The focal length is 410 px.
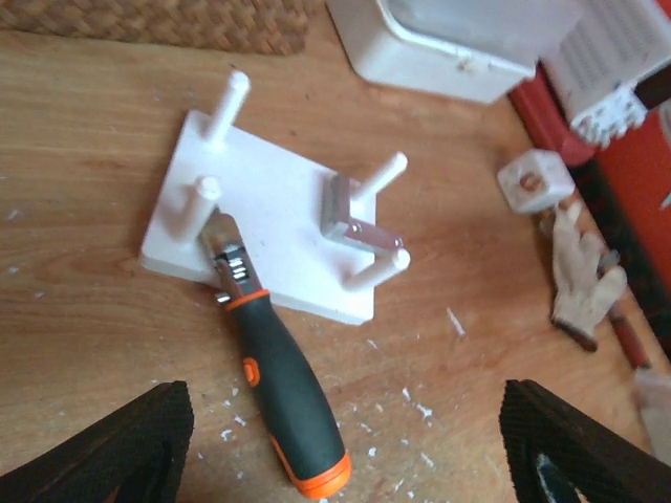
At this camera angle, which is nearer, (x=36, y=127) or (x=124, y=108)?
(x=36, y=127)

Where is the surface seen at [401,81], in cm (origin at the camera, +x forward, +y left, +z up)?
(45.3, -6.5, 19.5)

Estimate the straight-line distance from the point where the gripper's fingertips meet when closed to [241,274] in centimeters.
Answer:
15.3

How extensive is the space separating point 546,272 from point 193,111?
413mm

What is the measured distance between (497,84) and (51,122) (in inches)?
19.06

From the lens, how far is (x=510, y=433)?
0.090 meters

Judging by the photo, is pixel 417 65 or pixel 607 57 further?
pixel 607 57

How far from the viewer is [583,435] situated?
6.4 centimetres

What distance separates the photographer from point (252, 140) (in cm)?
30.3

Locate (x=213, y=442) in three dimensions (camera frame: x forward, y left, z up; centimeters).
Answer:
(22.2, 7.1, -10.2)

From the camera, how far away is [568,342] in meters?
0.445

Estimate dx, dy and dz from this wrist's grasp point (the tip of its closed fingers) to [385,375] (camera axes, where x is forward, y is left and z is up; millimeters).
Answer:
(205, -31, -54)

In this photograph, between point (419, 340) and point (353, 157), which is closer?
point (419, 340)

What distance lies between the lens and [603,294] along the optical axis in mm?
500

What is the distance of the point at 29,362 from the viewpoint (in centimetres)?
19.5

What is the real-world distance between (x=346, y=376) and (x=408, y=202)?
0.186m

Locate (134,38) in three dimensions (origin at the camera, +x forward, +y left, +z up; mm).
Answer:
(287, 148, 155)

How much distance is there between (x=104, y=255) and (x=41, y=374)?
0.227 ft

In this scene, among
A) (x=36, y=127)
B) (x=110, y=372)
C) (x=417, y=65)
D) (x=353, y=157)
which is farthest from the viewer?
(x=417, y=65)

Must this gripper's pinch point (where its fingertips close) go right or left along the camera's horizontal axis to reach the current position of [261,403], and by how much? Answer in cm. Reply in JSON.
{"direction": "left", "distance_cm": 4.5}

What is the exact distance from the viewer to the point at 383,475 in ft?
0.877

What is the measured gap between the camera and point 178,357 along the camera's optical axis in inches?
9.09

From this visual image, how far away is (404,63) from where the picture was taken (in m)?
0.423

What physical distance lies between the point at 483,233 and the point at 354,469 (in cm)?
28.5

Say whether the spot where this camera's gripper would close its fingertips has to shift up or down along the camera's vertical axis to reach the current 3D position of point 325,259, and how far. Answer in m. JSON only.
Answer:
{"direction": "up", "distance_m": 0.032}

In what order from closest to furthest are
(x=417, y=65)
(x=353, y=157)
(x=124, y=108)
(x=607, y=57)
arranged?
(x=124, y=108) < (x=353, y=157) < (x=417, y=65) < (x=607, y=57)

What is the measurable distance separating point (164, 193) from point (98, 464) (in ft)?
0.700
